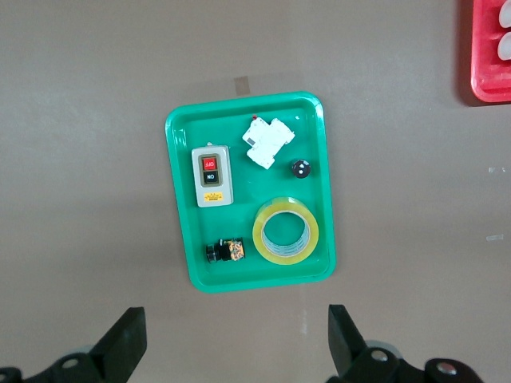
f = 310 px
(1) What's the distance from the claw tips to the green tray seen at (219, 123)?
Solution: 420 mm.
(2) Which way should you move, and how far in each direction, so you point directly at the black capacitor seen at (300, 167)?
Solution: Right 78 mm, then up 76 mm.
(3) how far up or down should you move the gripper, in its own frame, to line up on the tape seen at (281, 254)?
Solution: Down 74 mm.
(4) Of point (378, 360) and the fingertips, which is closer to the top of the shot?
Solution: The fingertips.
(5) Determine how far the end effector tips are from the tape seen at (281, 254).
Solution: 377 mm.
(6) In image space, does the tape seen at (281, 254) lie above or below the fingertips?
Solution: Above.
